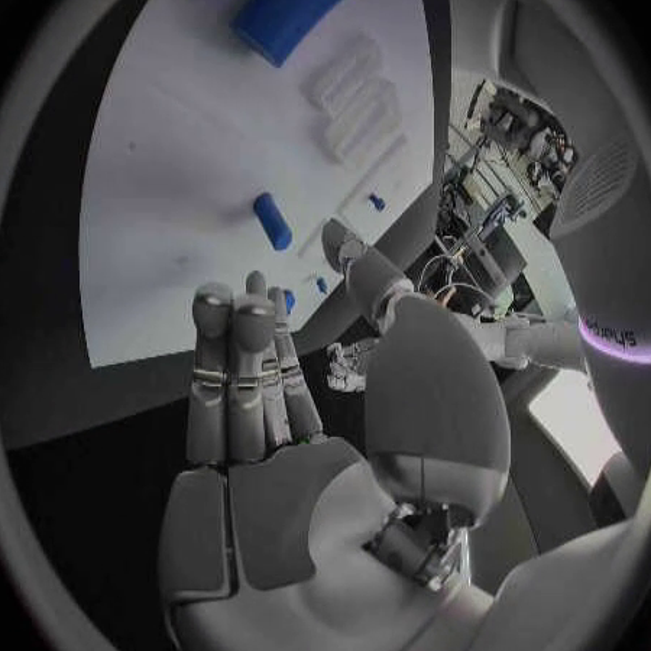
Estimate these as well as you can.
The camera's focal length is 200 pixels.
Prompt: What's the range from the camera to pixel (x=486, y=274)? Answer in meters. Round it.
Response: 1.02 meters or so.

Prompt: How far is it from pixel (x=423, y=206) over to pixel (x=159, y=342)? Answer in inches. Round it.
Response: That's roughly 19 inches.

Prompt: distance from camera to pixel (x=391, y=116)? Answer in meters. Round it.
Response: 0.14 meters, roughly.

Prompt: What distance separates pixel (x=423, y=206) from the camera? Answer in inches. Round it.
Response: I'd say 14 inches.

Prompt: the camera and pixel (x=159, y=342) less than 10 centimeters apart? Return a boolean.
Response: false

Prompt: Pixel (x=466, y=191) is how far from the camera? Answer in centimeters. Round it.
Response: The depth is 102 centimeters.

